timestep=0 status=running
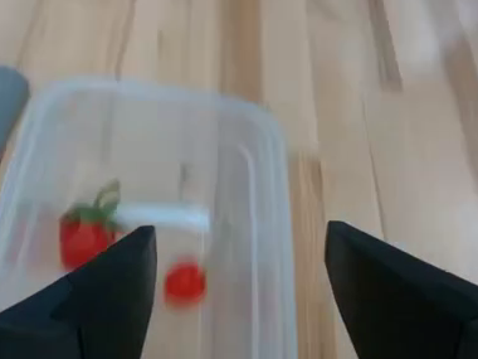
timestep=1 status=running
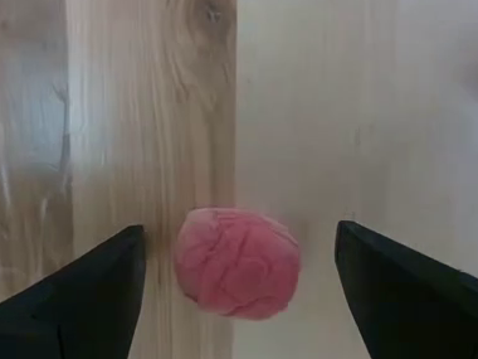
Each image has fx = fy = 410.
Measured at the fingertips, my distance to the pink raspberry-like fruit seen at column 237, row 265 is 0.016 m.
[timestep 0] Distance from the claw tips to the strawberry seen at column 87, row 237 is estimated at 0.129 m.
